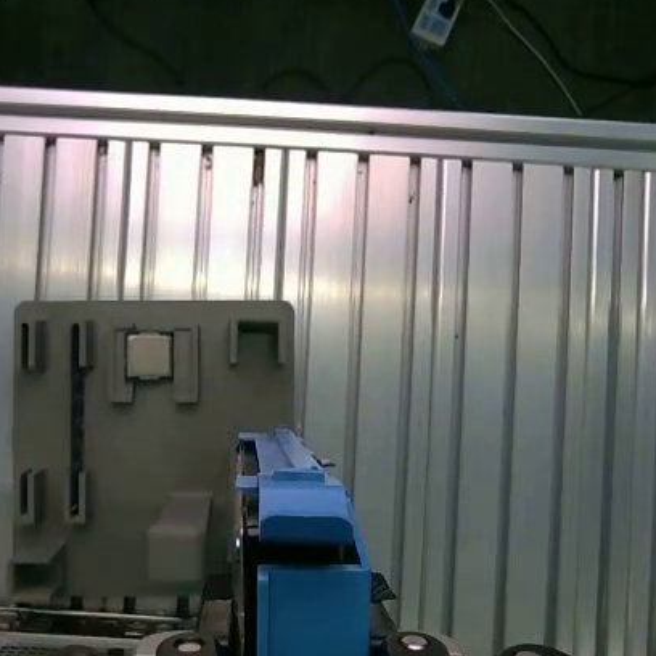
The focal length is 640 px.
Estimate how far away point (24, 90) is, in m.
0.485
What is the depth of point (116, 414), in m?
0.472
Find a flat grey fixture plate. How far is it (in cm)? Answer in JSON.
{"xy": [158, 430], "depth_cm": 47.2}
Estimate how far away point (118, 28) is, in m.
1.333
